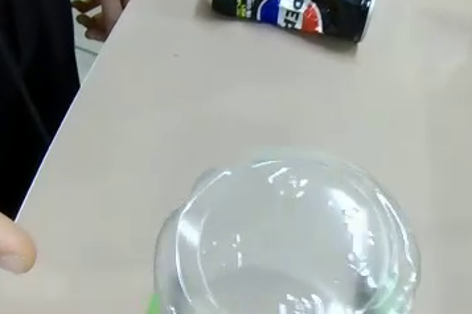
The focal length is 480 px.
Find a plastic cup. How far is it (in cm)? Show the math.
Location: (287, 259)
Endpoints: (160, 306), (410, 306)
Span in the image = 410 - 160 = 250 px
Physical span ≈ 6.2 cm
Depth = focal length * physical span / span in the image = 480 * 6.2 / 250 = 11.9 cm
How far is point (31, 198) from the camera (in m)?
0.217
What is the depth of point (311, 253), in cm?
11.7
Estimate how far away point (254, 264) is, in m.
0.116
